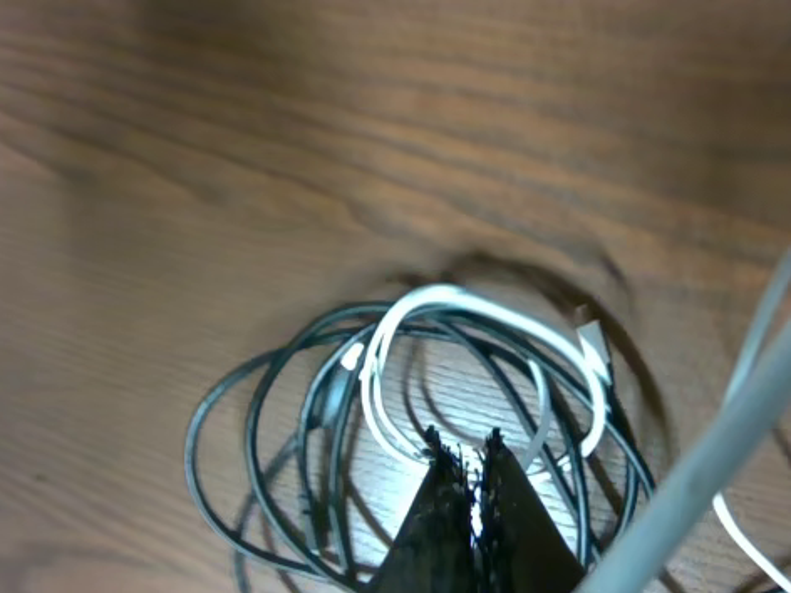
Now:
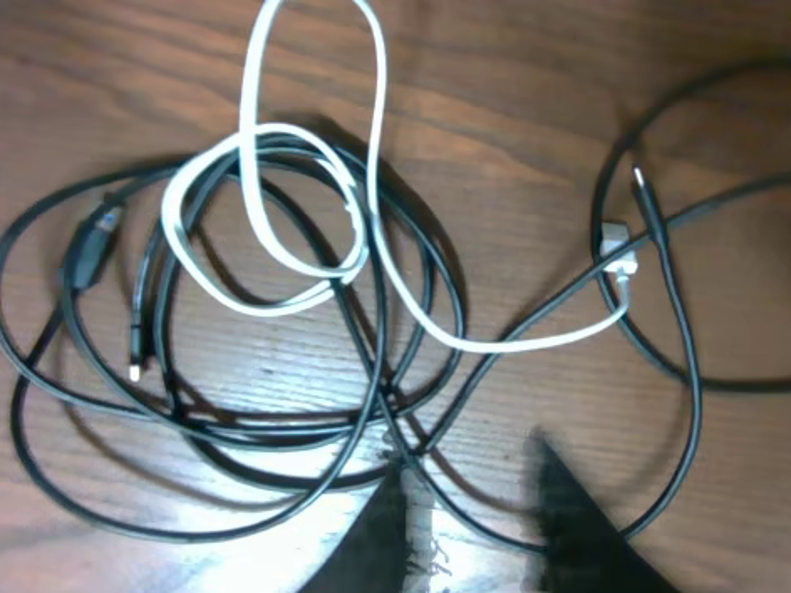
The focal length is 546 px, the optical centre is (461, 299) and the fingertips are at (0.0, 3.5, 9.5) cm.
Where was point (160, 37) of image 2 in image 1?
[397, 147]
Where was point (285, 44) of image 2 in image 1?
[527, 150]
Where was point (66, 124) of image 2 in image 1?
[304, 237]
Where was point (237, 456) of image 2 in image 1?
out of view
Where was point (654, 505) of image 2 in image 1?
out of view
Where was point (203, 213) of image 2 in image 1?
[430, 337]
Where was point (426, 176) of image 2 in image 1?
[690, 309]
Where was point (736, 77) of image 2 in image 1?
out of view
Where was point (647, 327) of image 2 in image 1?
out of view
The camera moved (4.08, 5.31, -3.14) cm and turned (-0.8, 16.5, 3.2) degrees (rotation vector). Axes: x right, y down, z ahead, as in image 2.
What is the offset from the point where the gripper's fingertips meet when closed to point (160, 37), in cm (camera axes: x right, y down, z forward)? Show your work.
Match in image 1: (397, 147)
Lens distortion: small
With the camera's turn undone = (397, 147) rotated by (0.8, -16.5, -3.2) degrees = (217, 134)
Parallax in y = 134 - 37 = 97 px
Pixels from centre = 134 - 299 = -165 px
Depth = (focal length * move down - pixels from centre * move ahead) / parallax = (546 * 5.31 - (-165) * (-3.14)) / 97 = (2899.26 - 518.1) / 97 = 2381.16 / 97 = 24.5 cm
Right of the camera: about -13.7 cm
Down from the camera: about -11.9 cm
Offset = (right, down, depth) - fingertips = (-13.7, -11.9, 24.5) - (0.0, 3.5, 9.5) = (-13.7, -15.4, 15.0) cm
Is that point where the fingertips would close? no
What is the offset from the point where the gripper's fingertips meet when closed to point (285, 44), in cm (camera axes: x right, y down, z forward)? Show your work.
Match in image 1: (527, 150)
Lens distortion: small
With the camera's turn undone = (527, 150) rotated by (0.8, -16.5, -3.2) degrees = (360, 141)
Parallax in y = 141 - 44 = 97 px
Pixels from centre = 141 - 299 = -158 px
Depth = (focal length * move down - pixels from centre * move ahead) / parallax = (546 * 5.31 - (-158) * (-3.14)) / 97 = (2899.26 - 496.12) / 97 = 2403.14 / 97 = 24.8 cm
Right of the camera = (x - centre x) * depth / focal length = (285 - 461) * 24.8 / 546 = -8.0 cm
Down from the camera = (y - centre y) * depth / focal length = (44 - 299) * 24.8 / 546 = -11.6 cm
Offset = (right, down, depth) - fingertips = (-8.0, -11.6, 24.8) - (0.0, 3.5, 9.5) = (-8.0, -15.1, 15.3) cm
Is that point where the fingertips would close? no
